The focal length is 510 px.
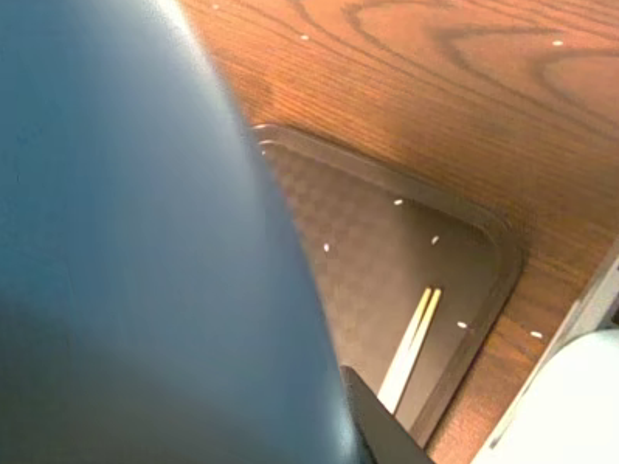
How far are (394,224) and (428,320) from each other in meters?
0.087

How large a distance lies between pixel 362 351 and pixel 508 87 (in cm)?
26.4

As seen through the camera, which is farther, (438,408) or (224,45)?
(224,45)

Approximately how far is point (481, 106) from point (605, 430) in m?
0.297

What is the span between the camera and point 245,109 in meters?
0.544

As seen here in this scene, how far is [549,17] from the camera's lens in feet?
1.551

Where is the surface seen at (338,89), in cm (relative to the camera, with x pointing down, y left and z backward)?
(-14.5, -2.9, -51.6)

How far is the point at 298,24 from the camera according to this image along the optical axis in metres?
0.569

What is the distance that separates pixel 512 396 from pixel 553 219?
138mm

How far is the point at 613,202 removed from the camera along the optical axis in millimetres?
397

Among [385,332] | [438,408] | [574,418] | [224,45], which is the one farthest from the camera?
[224,45]

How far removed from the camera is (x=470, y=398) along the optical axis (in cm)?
37.1

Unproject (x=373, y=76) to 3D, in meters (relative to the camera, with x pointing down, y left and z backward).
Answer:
(-0.155, -0.062, -0.509)

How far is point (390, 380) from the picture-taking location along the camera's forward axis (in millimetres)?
391

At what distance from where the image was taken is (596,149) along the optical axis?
41.6 centimetres

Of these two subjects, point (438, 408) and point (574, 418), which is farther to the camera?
point (438, 408)

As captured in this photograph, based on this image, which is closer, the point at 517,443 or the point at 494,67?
the point at 517,443

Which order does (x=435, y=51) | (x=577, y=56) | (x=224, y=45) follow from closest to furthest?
1. (x=577, y=56)
2. (x=435, y=51)
3. (x=224, y=45)

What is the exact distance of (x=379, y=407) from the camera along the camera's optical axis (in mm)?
81

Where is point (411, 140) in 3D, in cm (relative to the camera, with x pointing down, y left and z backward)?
(-8.3, -9.2, -46.8)

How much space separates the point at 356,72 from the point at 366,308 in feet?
0.805

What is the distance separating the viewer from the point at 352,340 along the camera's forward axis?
412 millimetres

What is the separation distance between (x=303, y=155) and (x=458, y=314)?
8.13 inches
